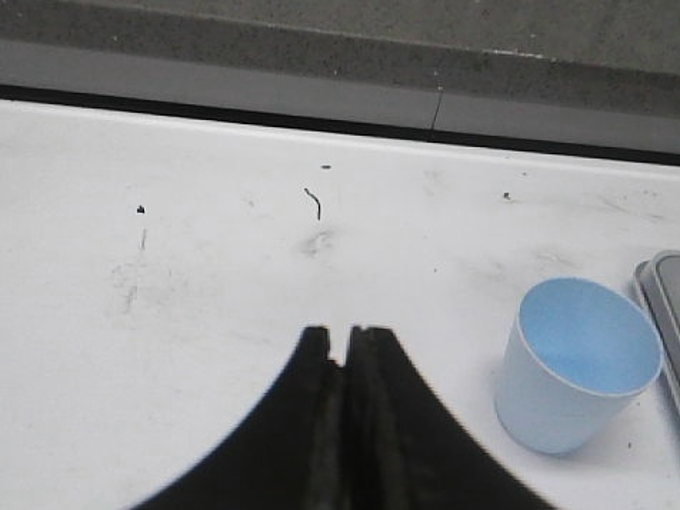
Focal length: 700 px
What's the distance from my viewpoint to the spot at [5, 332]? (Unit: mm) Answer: 422mm
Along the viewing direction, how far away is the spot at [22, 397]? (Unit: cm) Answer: 39.6cm
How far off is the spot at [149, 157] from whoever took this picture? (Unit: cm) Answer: 53.9cm
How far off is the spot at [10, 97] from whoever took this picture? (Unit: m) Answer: 0.570m
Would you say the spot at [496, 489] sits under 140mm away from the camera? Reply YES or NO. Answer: YES
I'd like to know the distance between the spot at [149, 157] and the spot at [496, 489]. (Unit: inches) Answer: 19.8in
